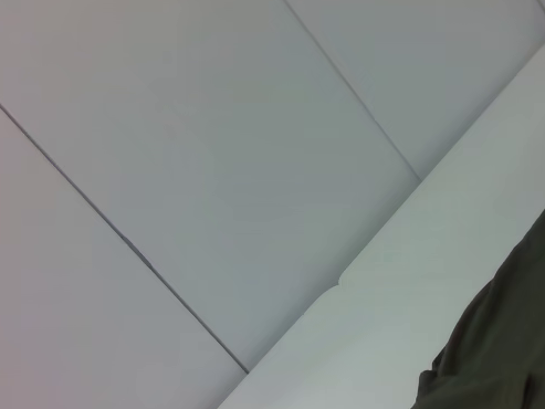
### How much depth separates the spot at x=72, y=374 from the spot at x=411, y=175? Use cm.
23.2cm

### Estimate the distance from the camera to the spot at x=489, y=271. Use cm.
61.1cm

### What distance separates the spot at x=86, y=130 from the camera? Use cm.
80.0cm

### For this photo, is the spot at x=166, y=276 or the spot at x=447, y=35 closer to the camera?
The spot at x=166, y=276

